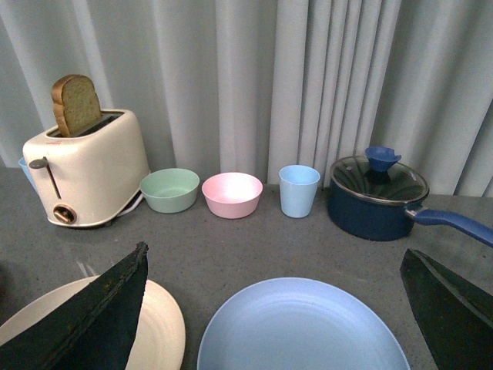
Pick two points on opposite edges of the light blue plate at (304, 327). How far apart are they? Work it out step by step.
Actual size ≈ 20.6 cm
Opposite edges: (209, 323), (384, 323)
Apparent size = 384 - 209 = 175 px
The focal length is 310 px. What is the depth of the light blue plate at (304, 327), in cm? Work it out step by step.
Distance = focal length × actual size / apparent size = 310 × 20.6 / 175 = 36.5 cm
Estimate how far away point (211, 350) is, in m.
0.339
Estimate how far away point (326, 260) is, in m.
0.492
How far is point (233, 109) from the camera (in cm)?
60.4
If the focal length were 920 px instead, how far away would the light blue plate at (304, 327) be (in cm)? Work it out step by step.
Distance = focal length × actual size / apparent size = 920 × 20.6 / 175 = 108.3 cm
